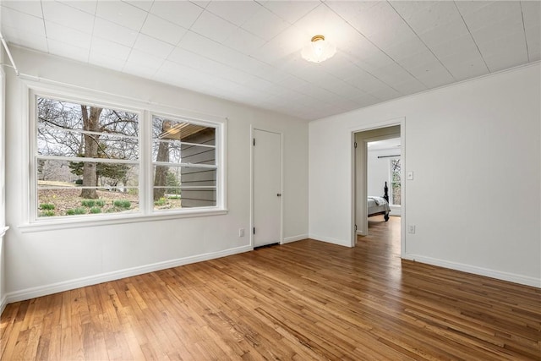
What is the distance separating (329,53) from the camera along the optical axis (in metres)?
2.14

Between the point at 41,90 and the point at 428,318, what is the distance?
4.20 m

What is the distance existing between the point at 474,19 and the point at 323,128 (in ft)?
9.65

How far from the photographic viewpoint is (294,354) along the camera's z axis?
1606 mm

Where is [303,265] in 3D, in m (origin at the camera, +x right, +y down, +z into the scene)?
(0.46, 1.18, 3.36)

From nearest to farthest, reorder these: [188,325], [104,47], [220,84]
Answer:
[188,325], [104,47], [220,84]

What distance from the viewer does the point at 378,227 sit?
6281mm

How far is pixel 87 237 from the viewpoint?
2.67 metres

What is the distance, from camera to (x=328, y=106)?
407 centimetres

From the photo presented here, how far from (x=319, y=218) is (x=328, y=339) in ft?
10.5

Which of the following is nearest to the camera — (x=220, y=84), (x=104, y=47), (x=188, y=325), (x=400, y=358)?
(x=400, y=358)

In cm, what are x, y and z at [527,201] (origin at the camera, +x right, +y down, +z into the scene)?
(285, 23, 270)

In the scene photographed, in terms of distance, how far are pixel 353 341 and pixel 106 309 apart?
6.91ft

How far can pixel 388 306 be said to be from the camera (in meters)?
2.23

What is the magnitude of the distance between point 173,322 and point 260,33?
8.31 ft

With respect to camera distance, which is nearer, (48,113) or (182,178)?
(48,113)

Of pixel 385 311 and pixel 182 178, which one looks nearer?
pixel 385 311

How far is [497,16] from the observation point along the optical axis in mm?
1893

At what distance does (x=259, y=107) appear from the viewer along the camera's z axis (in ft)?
13.6

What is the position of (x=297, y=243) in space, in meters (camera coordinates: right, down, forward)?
(0.50, 1.19, 4.58)

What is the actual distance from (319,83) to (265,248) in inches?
109

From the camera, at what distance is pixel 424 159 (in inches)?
136
